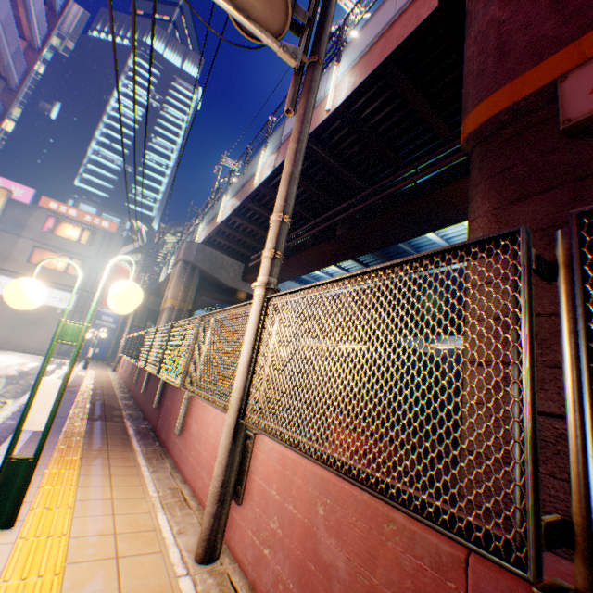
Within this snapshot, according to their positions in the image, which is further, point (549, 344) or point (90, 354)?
point (90, 354)

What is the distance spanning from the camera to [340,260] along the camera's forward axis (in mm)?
15430

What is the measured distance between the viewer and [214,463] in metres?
3.30

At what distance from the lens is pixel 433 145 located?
937 cm

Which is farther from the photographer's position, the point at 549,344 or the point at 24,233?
the point at 24,233

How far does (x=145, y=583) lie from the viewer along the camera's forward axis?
2072mm

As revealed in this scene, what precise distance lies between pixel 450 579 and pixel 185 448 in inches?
152

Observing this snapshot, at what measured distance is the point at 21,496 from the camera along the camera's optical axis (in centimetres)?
242

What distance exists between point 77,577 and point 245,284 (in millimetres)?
20094

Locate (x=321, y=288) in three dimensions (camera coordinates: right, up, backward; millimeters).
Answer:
(190, 61, -2289)

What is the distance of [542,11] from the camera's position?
10.6ft

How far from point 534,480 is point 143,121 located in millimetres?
73704

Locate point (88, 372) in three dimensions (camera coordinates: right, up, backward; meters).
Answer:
(-10.42, -3.83, -14.86)

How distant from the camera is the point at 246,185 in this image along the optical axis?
14648 millimetres

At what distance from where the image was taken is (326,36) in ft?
12.9

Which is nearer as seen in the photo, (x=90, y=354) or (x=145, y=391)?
(x=145, y=391)

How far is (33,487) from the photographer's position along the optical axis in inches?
120

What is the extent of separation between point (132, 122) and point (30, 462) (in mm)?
71053

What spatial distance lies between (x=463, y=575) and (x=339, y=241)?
12.8m

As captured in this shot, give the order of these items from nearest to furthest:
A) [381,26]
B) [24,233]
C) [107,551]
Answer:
[107,551]
[381,26]
[24,233]

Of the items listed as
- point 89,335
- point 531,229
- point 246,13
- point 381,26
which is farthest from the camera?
point 89,335

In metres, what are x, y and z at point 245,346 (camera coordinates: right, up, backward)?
(-0.49, -0.47, -2.83)

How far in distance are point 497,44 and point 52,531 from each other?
677 cm
